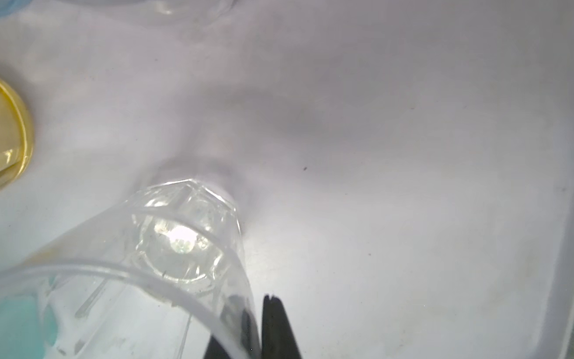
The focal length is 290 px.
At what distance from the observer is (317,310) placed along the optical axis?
0.190 meters

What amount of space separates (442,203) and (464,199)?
1.3 centimetres

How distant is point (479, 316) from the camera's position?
211 millimetres

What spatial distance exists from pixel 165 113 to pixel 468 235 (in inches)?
7.35

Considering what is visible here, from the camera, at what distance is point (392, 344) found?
0.675ft

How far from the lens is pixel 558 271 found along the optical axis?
0.686 feet

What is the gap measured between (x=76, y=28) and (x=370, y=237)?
0.615 feet

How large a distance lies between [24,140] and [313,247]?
16.2 centimetres

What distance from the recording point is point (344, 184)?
0.562ft

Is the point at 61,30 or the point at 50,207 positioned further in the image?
the point at 50,207

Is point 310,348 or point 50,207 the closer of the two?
point 50,207

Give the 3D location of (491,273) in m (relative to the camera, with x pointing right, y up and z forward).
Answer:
(0.122, -0.051, 0.204)

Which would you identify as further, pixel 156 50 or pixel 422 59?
pixel 422 59

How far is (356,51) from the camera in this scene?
0.153m

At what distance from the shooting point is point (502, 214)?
7.63 inches

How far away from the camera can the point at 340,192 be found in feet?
0.565

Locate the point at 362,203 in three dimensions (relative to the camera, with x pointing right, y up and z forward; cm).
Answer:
(4.1, -1.1, 17.6)
